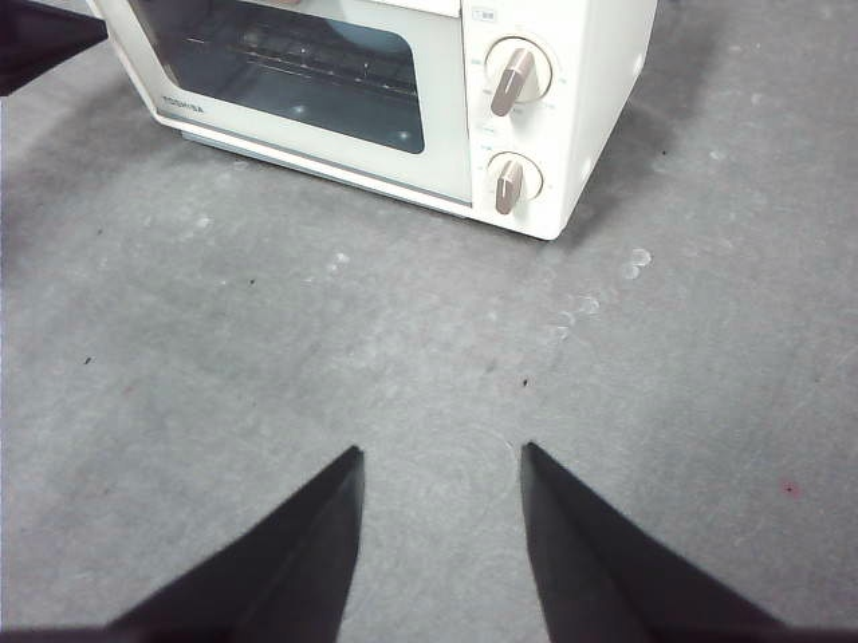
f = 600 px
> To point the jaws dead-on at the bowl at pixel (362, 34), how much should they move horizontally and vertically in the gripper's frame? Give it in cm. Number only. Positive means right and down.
-4.5, -10.0
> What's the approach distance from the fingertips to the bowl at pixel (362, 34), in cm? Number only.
28.8
